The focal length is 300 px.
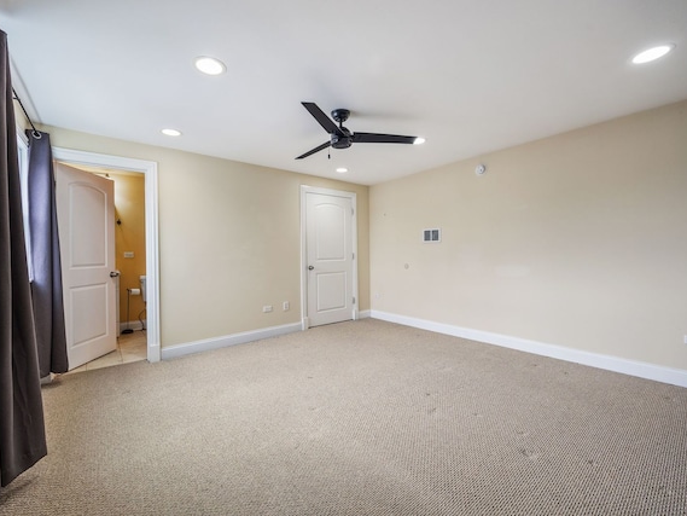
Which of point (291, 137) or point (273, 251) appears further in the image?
point (273, 251)

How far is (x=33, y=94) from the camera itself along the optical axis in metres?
2.31

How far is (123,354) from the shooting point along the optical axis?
12.0 ft

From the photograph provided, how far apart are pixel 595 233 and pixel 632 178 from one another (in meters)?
0.58

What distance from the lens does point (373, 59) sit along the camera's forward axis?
1979mm

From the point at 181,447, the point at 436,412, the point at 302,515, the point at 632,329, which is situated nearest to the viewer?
the point at 302,515

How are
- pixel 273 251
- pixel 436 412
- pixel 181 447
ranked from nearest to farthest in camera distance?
1. pixel 181 447
2. pixel 436 412
3. pixel 273 251

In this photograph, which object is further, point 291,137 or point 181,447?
point 291,137

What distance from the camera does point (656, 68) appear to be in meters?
2.17

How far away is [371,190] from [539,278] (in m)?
3.12

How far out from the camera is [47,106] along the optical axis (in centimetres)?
249

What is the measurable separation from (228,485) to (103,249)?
10.8 feet

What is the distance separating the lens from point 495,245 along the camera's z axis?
3935 mm

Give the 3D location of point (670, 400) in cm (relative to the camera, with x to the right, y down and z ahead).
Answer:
(260, 113, 247)

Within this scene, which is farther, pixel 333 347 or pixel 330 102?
pixel 333 347

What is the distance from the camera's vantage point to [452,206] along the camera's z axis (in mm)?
4394

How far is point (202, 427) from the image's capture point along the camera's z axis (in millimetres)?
2107

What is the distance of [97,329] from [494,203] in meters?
5.11

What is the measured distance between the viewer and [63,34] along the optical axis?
169 cm

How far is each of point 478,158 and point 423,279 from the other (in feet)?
6.23

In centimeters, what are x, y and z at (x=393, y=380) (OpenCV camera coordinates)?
(47, 116, 289)

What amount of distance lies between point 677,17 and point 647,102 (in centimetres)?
127

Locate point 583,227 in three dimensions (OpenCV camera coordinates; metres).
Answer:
(2.52, -0.32, 3.23)
